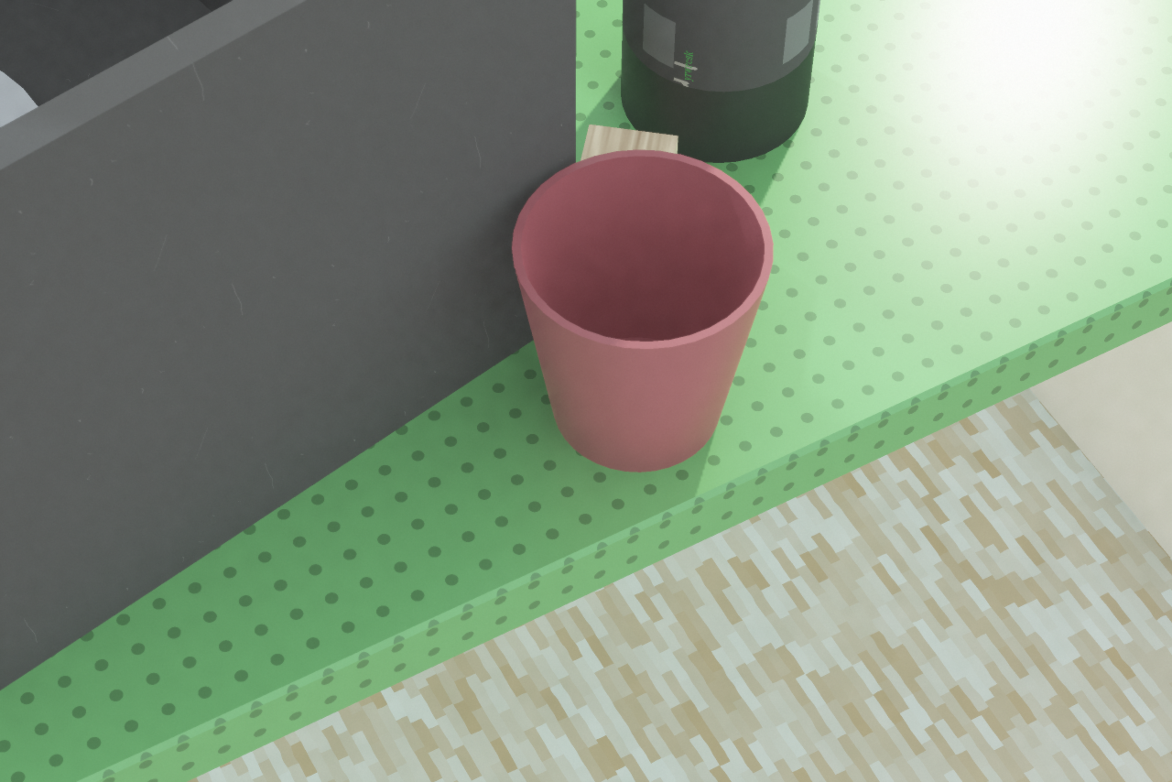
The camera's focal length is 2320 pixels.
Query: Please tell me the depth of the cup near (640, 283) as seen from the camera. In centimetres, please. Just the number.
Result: 83.8
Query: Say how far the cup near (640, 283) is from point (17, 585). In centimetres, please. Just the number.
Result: 24.6
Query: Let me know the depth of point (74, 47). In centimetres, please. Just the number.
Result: 94.7
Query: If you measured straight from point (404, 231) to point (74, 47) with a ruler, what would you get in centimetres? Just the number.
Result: 25.6
